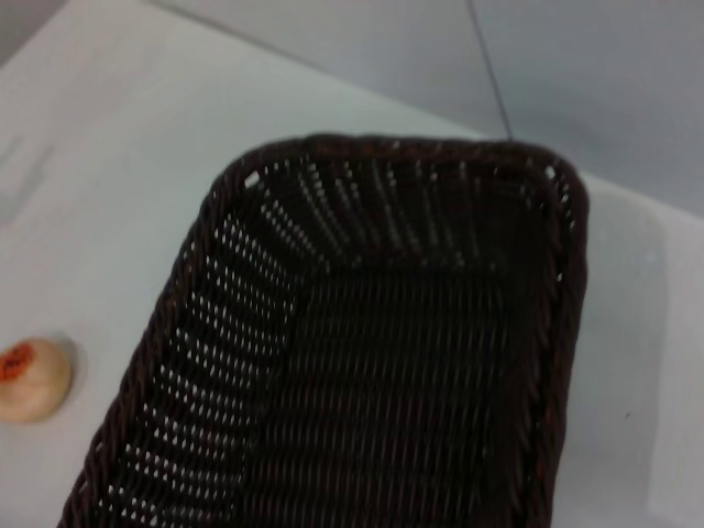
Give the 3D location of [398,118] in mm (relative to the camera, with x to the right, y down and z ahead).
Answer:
(30, -115, 518)

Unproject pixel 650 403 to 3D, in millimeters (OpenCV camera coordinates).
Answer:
(175, 83, 404)

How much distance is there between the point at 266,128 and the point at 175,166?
96 mm

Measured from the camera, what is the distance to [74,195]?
0.616 meters

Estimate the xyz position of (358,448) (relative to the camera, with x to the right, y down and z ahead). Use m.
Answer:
(-0.001, 0.118, 0.431)

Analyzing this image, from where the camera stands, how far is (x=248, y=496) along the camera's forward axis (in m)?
0.442

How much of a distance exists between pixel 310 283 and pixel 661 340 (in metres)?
0.243

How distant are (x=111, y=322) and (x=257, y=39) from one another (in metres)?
0.286

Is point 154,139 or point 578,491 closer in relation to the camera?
point 578,491

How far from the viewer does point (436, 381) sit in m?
0.436

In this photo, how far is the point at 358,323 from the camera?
1.558ft

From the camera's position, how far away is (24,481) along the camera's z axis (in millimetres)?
499

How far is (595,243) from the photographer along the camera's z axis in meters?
0.458

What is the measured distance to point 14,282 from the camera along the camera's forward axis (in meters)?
0.586

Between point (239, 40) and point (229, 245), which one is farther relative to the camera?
point (239, 40)

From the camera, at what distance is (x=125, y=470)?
389 millimetres

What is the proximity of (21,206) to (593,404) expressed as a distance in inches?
20.83

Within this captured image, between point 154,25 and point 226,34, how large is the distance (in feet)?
0.341

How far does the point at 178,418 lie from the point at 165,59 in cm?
39.7

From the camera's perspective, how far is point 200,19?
673 millimetres

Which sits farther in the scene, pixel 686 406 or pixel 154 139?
pixel 154 139
